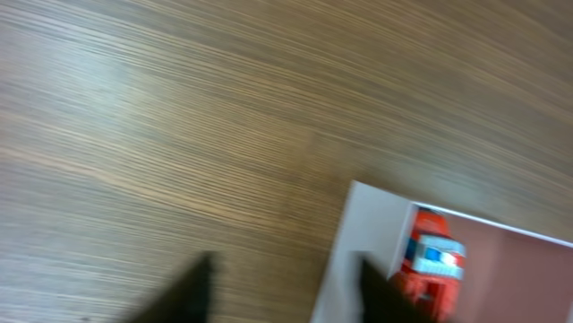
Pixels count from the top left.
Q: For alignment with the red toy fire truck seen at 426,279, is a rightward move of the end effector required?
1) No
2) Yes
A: 2)
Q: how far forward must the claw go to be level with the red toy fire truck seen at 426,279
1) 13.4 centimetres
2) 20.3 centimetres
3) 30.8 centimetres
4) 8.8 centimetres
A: 4)
